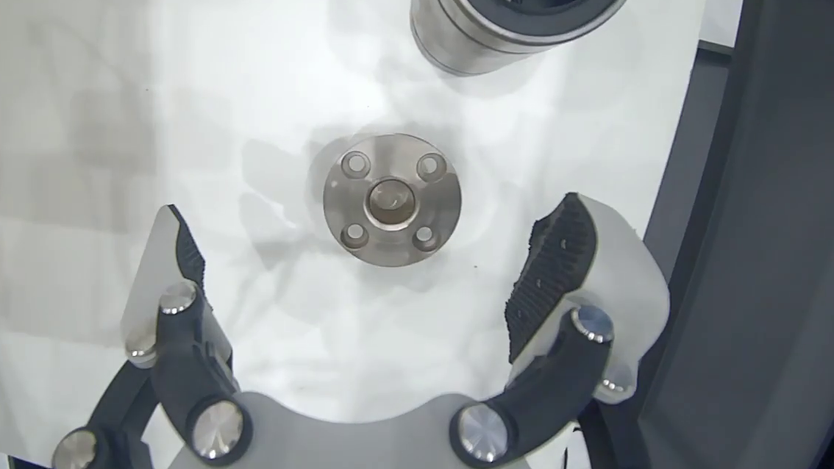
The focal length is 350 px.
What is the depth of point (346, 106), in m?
0.155
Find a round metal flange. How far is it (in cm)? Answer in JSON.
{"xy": [393, 190], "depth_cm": 11.4}
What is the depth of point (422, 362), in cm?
18.0
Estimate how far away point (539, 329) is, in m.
0.080
